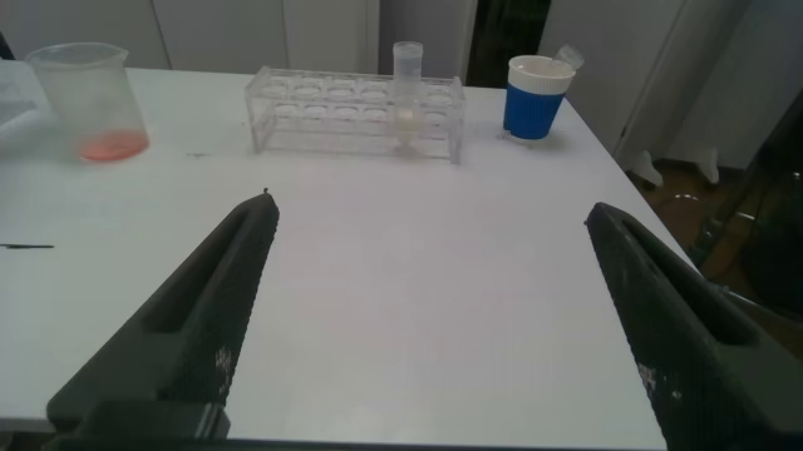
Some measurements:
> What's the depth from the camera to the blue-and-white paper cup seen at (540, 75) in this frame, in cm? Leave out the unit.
46.0
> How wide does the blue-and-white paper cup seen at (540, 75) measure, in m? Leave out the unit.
0.063
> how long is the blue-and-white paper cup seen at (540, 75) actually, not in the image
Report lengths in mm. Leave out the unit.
100
